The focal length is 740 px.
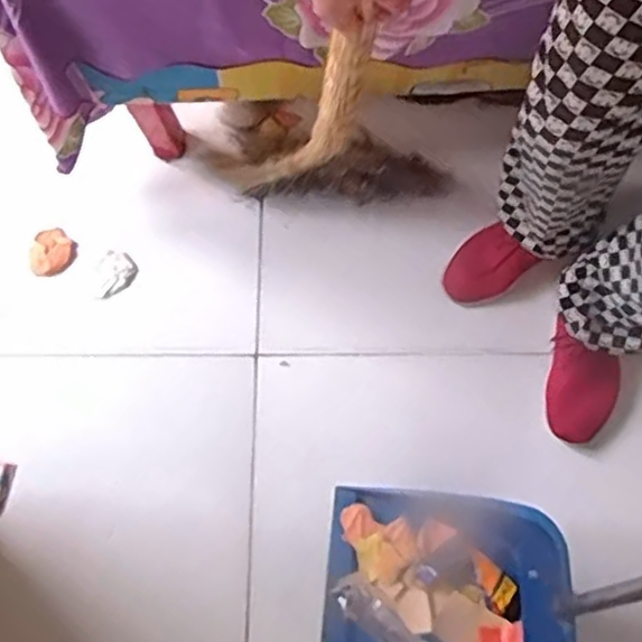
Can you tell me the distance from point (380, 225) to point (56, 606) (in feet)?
2.442

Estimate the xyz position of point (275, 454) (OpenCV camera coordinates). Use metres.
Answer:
(-0.066, 0.191, 1.072)

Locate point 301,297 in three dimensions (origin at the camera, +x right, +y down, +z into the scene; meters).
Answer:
(-0.031, -0.039, 1.201)

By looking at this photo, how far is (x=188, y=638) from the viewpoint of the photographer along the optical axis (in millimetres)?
1015

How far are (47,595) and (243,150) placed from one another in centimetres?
70.6

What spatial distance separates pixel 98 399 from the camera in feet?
3.575

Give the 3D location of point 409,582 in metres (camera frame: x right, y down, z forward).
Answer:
(0.102, 0.299, 0.864)

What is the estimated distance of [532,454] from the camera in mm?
1067

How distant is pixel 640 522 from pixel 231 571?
1.855ft

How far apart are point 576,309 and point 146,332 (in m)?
0.612

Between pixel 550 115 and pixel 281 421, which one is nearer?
pixel 550 115

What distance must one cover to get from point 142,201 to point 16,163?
0.761 feet

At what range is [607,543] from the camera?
1.018 m

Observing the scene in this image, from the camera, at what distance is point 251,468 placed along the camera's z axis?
1064mm

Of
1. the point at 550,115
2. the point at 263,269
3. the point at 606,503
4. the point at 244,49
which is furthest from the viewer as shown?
the point at 263,269

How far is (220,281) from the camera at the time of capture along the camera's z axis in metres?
1.124

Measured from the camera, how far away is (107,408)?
1.087m

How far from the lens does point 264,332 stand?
1.177 meters

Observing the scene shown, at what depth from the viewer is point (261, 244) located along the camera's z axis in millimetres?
1128

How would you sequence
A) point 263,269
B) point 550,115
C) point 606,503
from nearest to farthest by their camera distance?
point 550,115 → point 606,503 → point 263,269

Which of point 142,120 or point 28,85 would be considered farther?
point 142,120

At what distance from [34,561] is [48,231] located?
48.9 cm

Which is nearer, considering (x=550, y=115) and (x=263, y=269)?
(x=550, y=115)
